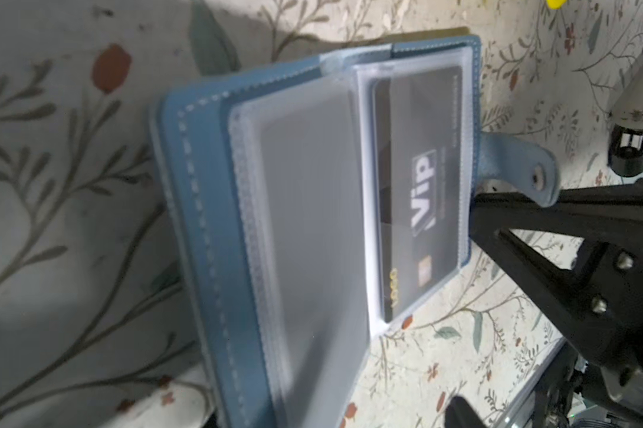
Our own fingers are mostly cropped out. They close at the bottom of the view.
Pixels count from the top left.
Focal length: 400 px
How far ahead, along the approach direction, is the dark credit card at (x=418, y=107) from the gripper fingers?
79 mm
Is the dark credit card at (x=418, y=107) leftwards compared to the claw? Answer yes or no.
no
